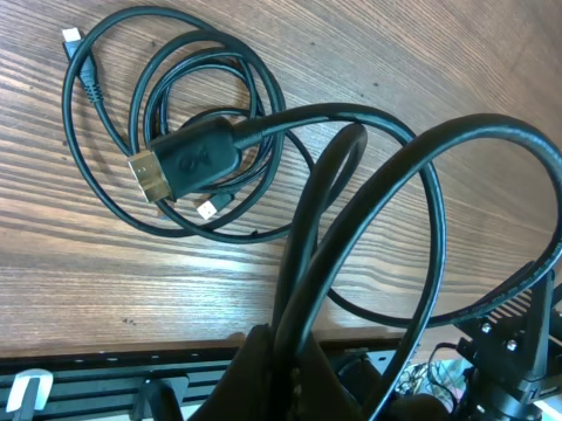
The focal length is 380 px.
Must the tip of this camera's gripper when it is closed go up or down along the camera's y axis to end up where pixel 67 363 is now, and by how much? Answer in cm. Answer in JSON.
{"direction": "down", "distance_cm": 9.5}

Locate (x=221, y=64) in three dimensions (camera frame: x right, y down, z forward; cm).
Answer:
(-4.4, -10.9, 28.3)

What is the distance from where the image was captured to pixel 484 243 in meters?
0.58

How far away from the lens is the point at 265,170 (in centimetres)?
32.4

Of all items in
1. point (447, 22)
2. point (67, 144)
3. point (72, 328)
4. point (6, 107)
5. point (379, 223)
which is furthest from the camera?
point (379, 223)

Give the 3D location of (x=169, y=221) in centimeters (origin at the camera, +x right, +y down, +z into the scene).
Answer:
(-9.5, 0.9, 32.2)

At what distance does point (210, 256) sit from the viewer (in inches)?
13.96

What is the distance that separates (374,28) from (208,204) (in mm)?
214

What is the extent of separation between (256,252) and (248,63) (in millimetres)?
177

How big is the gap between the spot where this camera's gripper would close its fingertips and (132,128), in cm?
21.9

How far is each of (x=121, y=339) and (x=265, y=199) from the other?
184 millimetres

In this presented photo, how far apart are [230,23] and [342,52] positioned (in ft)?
0.35

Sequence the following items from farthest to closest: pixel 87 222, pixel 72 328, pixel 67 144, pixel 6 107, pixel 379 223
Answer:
pixel 379 223
pixel 72 328
pixel 87 222
pixel 67 144
pixel 6 107

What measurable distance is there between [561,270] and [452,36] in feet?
2.14

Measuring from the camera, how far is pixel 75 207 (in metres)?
0.28

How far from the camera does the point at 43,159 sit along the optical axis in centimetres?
25.9

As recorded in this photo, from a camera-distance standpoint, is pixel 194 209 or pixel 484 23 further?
pixel 484 23

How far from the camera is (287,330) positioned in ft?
0.25

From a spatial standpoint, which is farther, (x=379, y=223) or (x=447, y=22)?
(x=379, y=223)

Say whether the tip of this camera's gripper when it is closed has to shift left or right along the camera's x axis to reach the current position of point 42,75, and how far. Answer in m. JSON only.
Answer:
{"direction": "left", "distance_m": 0.151}

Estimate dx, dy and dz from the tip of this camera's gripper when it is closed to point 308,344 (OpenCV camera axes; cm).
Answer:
(0.6, -0.6, -1.5)

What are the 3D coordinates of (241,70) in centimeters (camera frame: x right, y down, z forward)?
(-3.0, -10.8, 29.2)

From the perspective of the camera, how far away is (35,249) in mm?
280

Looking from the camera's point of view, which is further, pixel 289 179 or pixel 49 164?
pixel 289 179

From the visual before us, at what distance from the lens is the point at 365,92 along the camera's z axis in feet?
1.19

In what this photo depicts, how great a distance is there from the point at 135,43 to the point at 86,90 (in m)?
0.05

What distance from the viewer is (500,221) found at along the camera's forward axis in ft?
1.89
